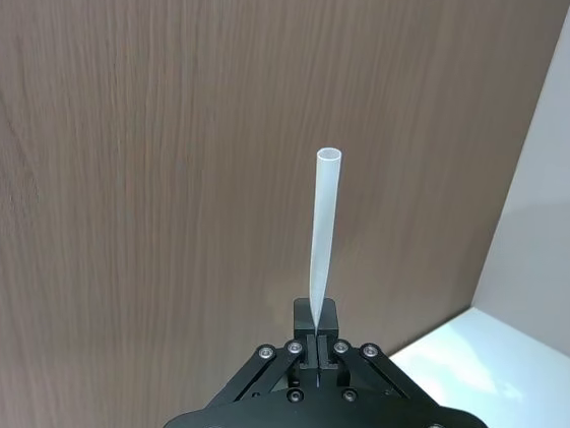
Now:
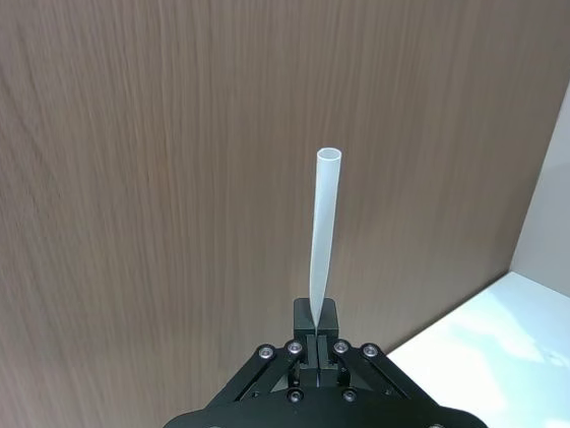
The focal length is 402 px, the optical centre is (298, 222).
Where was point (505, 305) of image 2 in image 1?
[464, 338]
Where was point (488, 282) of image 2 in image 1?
[449, 316]
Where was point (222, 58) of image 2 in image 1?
[204, 83]
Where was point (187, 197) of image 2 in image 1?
[161, 209]
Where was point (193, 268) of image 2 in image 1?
[161, 278]
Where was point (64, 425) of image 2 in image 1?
out of view
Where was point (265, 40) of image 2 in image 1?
[246, 70]
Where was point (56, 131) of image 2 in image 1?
[41, 136]
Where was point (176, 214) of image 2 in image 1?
[149, 223]
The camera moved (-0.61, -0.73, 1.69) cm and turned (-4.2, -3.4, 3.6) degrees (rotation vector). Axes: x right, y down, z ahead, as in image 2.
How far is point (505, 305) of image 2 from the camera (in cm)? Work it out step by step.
Same point in image 1: (464, 338)
Lens distortion: small
Corrected for the turn = (464, 338) rotated by (4.2, 3.4, -3.6) degrees = (496, 298)
Parallax in x = 496 − 505 = -9 px, too small to triangulate
Estimated depth ≈ 64.1 cm
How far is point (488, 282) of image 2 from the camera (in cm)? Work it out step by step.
Same point in image 1: (449, 316)
Lens distortion: small
Corrected for the turn = (449, 316) rotated by (4.2, 3.4, -3.6) degrees = (479, 277)
Parallax in x = 479 − 488 = -9 px, too small to triangulate
Estimated depth ≈ 69.4 cm
